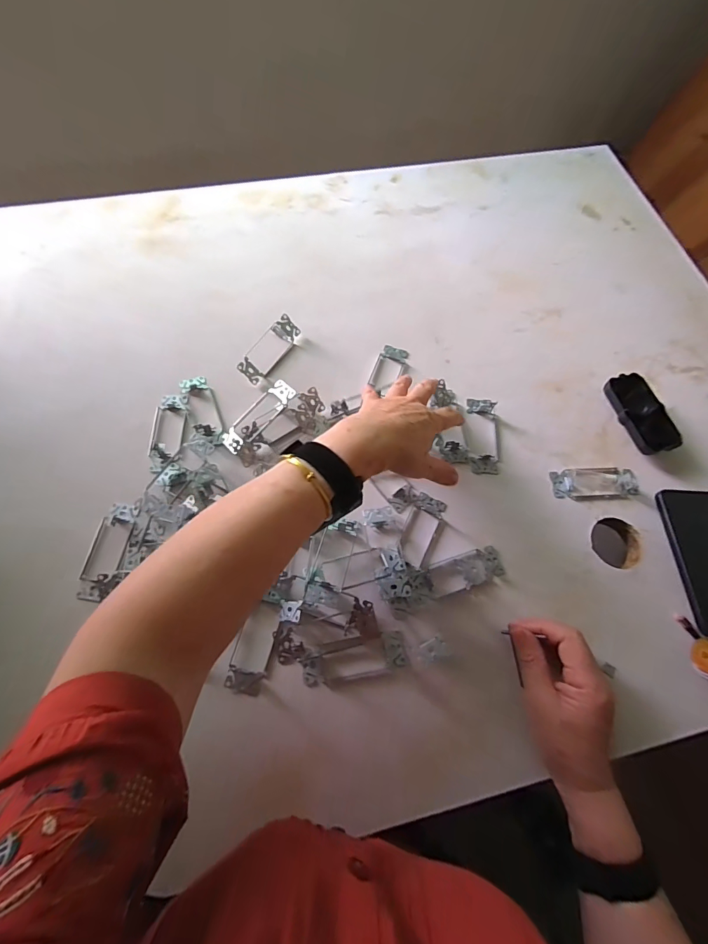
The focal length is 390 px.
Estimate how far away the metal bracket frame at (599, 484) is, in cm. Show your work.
Edges: (551, 486), (638, 483)
Actual size: about 10.6 cm
Size in the image = sqrt((638 - 551)^2 + (486 - 483)^2) = 87 px
Depth = focal length * actual size / size in the image = 390 * 10.6 / 87 = 47.5 cm
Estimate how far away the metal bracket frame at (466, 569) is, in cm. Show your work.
Edges: (430, 584), (501, 560)
Actual size: about 8.4 cm
Size in the image = sqrt((501 - 430)^2 + (584 - 560)^2) = 75 px
Depth = focal length * actual size / size in the image = 390 * 8.4 / 75 = 43.7 cm
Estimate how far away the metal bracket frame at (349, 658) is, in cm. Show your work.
Edges: (302, 669), (405, 646)
Actual size: about 10.8 cm
Size in the image = sqrt((405 - 302)^2 + (669 - 646)^2) = 106 px
Depth = focal length * actual size / size in the image = 390 * 10.8 / 106 = 39.7 cm
